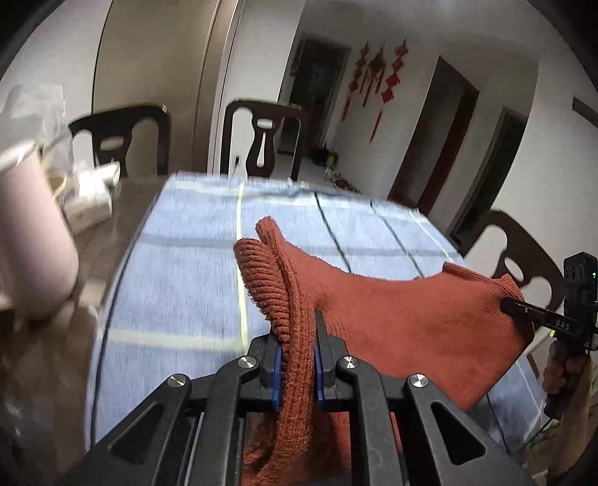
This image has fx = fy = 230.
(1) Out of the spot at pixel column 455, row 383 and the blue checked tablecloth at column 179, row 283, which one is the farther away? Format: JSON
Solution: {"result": "blue checked tablecloth at column 179, row 283"}
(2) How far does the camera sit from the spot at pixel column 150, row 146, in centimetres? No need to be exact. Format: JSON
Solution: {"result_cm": 57}
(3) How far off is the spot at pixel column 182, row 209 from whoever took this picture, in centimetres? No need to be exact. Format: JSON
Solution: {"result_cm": 36}
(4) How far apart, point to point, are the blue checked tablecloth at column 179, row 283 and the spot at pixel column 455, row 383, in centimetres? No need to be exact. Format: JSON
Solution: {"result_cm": 32}
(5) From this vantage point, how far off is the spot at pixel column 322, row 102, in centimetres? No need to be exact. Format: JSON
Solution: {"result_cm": 307}
